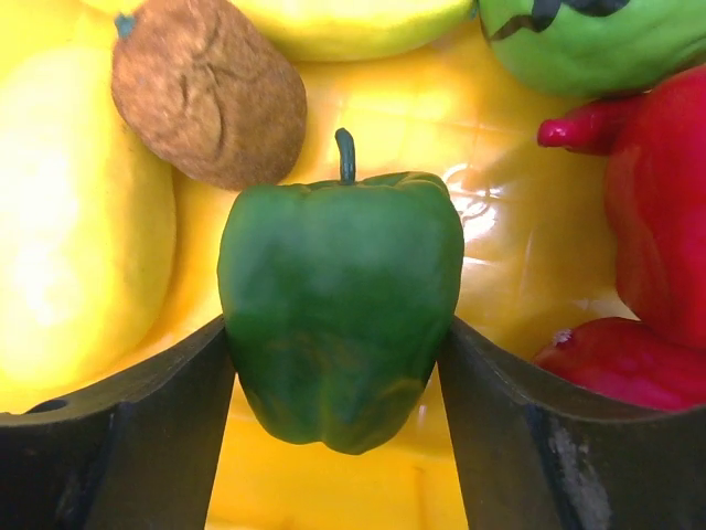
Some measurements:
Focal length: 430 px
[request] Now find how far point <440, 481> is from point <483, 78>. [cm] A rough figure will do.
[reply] About 16 centimeters.
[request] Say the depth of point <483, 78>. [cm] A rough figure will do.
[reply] About 17 centimeters.
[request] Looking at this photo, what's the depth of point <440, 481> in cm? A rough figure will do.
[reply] About 16 centimeters.
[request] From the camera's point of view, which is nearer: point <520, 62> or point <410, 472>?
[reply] Point <520, 62>.
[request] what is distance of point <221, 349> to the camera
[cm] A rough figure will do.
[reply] About 12 centimeters.
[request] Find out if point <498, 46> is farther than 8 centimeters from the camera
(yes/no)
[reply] Yes.
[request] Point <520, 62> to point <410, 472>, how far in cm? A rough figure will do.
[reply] About 15 centimeters.
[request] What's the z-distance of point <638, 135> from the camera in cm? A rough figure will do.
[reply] About 11 centimeters.
